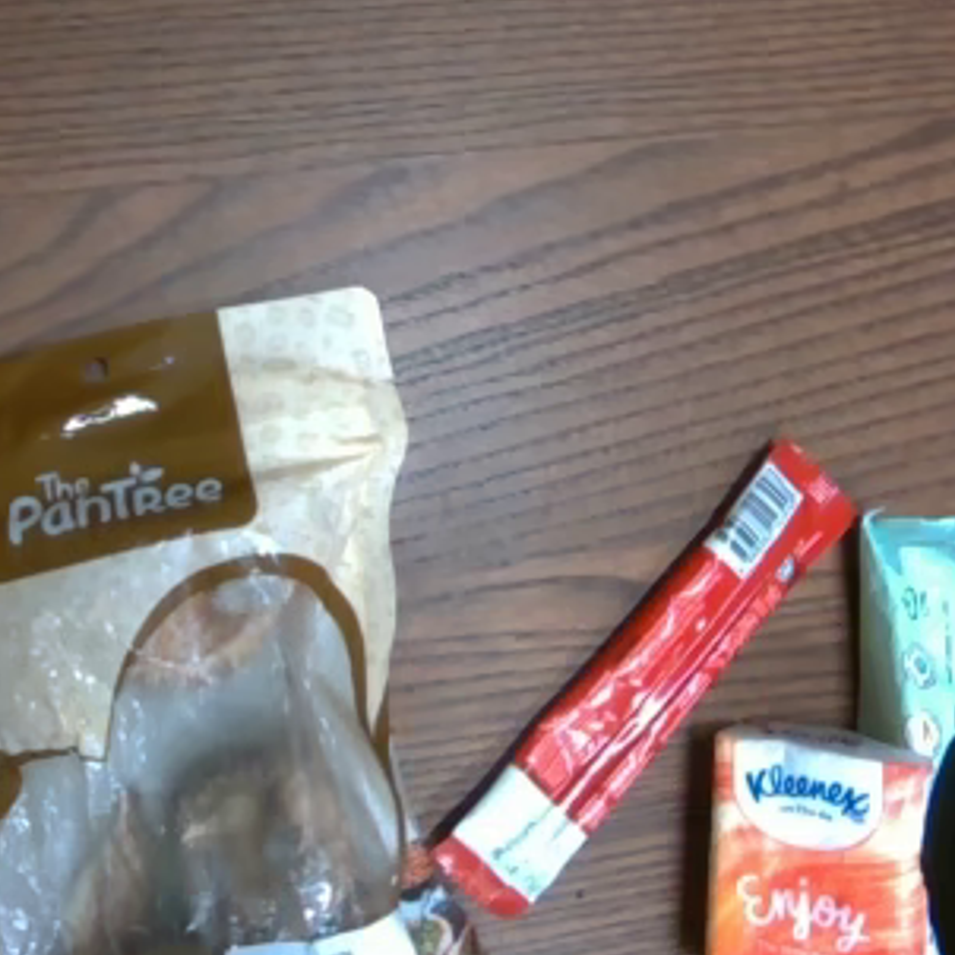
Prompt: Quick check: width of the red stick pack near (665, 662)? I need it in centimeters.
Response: 3.0

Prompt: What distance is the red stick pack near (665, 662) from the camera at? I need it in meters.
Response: 0.291

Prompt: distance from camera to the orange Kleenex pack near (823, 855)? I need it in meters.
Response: 0.266

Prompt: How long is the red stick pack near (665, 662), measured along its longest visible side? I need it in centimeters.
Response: 16.0

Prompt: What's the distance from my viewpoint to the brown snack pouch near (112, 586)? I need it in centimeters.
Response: 25.2

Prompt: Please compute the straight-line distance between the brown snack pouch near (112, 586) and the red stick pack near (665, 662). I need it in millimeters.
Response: 154

